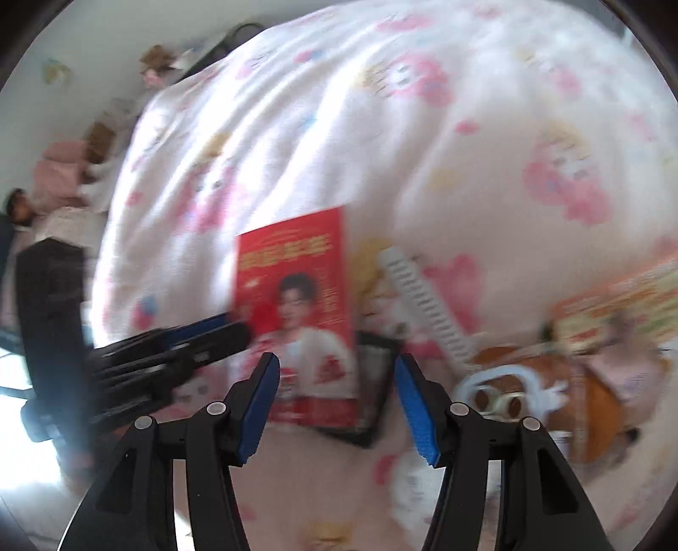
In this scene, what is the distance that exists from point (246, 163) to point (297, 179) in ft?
0.22

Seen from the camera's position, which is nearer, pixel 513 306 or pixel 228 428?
pixel 228 428

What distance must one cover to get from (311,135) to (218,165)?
0.358ft

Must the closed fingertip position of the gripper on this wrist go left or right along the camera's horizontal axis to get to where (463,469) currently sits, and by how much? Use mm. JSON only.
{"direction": "right", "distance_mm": 30}

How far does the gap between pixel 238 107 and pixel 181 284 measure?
0.766 ft

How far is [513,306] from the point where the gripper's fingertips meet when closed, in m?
0.12

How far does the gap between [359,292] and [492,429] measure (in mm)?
120

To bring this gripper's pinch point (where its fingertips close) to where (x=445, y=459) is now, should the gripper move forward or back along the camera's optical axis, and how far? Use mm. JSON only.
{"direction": "back", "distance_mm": 71}

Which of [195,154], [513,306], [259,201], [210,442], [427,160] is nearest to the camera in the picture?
[210,442]

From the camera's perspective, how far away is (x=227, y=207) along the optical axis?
0.22 m

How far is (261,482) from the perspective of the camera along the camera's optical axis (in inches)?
6.15

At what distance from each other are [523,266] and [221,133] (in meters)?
0.34

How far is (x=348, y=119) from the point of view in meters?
0.20

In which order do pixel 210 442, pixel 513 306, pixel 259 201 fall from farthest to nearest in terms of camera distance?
pixel 259 201 → pixel 513 306 → pixel 210 442

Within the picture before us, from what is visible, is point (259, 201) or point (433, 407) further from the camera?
point (259, 201)

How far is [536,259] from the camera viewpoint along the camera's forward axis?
0.452 ft

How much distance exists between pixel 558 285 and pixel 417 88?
0.674ft

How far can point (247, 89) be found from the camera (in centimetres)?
26.8

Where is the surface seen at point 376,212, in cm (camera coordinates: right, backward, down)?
(2.9, -17.7, -5.3)

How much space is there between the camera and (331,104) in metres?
0.21

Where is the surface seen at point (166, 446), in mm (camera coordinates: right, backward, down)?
(-55, -60, 52)

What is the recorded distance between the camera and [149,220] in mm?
263

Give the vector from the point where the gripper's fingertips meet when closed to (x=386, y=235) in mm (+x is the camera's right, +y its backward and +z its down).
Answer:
(33, -45, -73)

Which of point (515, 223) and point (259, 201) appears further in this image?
point (259, 201)

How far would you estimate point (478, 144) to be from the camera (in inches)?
6.27

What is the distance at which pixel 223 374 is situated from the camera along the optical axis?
179 millimetres

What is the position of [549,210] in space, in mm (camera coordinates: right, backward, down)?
(152, -134, -55)
